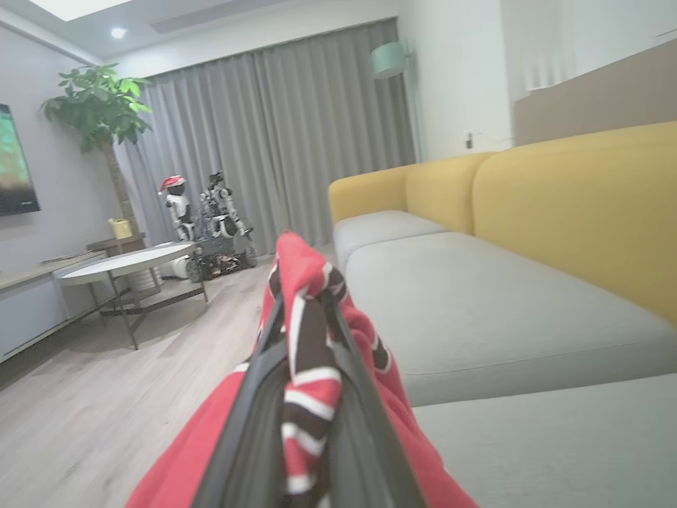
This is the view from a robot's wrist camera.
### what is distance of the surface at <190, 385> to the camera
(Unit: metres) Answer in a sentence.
From the viewpoint of this photo, the surface at <190, 385> is 1.32 m away.

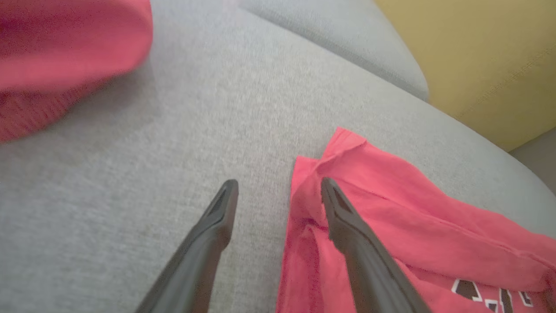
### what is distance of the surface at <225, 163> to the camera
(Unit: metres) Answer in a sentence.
From the viewpoint of this photo, the surface at <225, 163> is 0.14 m away.

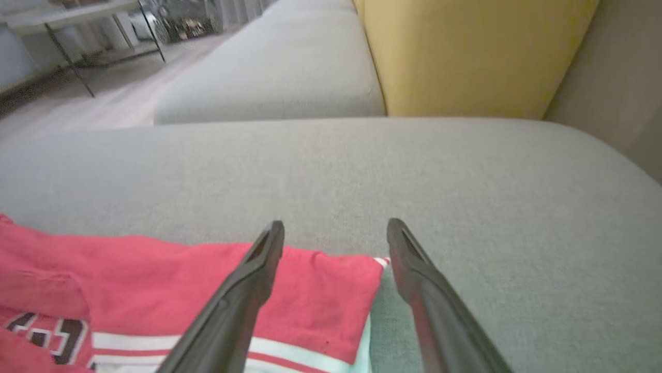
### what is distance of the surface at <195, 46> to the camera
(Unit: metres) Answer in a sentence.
From the viewpoint of this photo, the surface at <195, 46> is 2.44 m away.

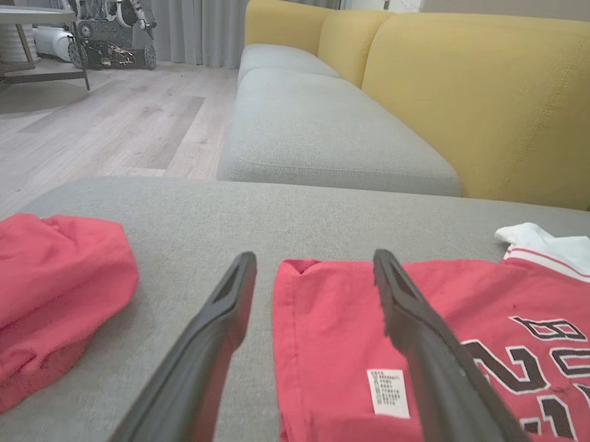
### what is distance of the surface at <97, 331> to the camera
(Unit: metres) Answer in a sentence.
From the viewpoint of this photo, the surface at <97, 331> is 0.22 m away.

